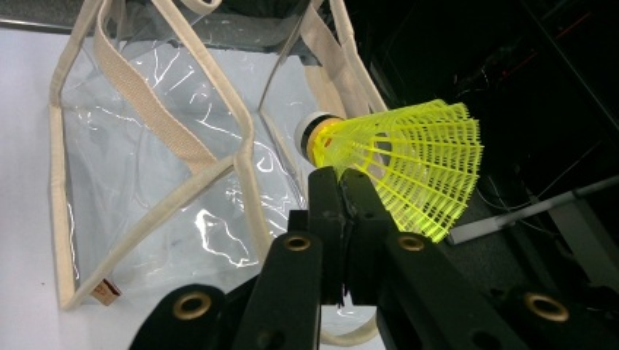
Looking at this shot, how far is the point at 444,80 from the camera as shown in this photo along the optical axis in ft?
4.819

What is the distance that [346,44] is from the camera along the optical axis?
0.226 m

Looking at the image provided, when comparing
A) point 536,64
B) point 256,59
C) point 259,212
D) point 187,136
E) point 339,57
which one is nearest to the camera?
point 259,212

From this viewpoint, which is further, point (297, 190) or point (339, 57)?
point (297, 190)

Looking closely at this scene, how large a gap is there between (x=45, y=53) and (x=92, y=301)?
0.270m

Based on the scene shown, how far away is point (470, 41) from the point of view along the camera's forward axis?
137.4cm

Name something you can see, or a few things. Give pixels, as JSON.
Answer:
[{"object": "yellow shuttlecock", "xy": [399, 165]}]

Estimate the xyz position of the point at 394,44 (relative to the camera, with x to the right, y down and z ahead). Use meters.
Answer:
(0.410, -0.621, 1.509)

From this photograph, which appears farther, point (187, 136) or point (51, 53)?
point (51, 53)

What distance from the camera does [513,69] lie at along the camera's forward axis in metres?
1.537

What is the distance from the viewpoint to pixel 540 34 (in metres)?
0.799

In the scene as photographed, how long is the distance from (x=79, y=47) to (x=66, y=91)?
0.071 m

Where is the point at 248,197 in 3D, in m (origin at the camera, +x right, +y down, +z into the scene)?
(-0.029, 0.011, 0.156)

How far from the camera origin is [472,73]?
157.0cm

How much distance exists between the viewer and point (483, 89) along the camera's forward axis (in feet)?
5.335

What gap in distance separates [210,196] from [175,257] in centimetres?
7.3

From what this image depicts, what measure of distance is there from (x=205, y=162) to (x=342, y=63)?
12.3cm

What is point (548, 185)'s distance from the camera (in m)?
1.459
